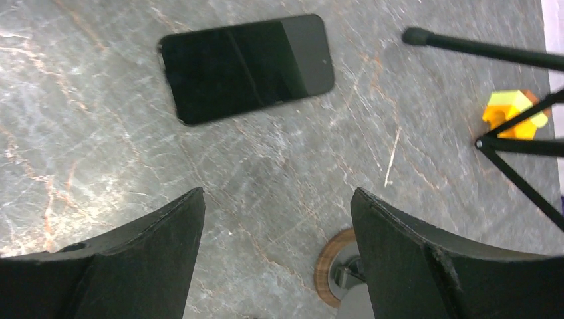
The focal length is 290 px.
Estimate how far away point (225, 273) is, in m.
0.265
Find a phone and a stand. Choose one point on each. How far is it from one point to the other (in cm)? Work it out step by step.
Phone: pixel (243, 68), depth ≈ 24.0 cm
Stand: pixel (416, 36), depth ≈ 29.3 cm
Difference in the image plane ≈ 17.7 cm
Depth difference = 29.3 - 24.0 = 5.3 cm
Straight-line distance = sqrt(difference in the image plane^2 + depth difference^2) = sqrt(17.7^2 + 5.3^2) = 18.5 cm
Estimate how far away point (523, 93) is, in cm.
35.7
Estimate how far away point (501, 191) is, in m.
0.416
